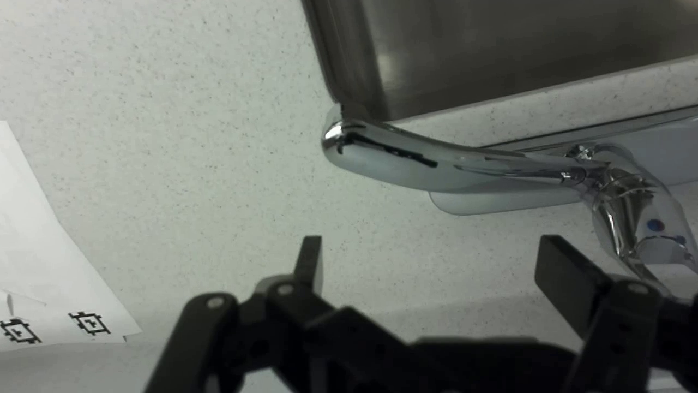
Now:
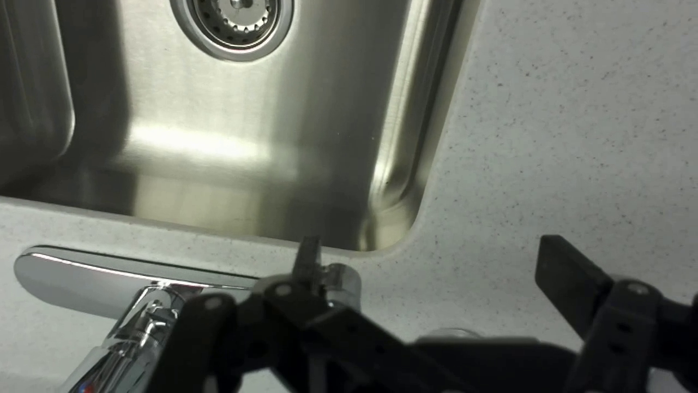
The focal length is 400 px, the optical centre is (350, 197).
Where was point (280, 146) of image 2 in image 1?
out of view
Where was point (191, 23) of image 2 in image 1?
out of view
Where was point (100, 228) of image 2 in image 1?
[512, 111]
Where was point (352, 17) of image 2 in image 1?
out of view
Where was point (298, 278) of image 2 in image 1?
on the gripper
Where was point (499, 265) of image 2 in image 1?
out of view
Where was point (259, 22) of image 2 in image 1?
out of view
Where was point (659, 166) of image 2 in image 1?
out of view
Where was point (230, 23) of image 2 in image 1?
out of view
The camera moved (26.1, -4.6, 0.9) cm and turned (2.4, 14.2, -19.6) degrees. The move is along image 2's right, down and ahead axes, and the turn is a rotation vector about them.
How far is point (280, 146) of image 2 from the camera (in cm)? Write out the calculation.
Same point in image 1: out of view, so can't triangulate
Depth by eye ≈ 44.5 cm
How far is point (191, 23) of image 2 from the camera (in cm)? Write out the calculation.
Same point in image 1: out of view, so can't triangulate
Depth by eye ≈ 39.7 cm
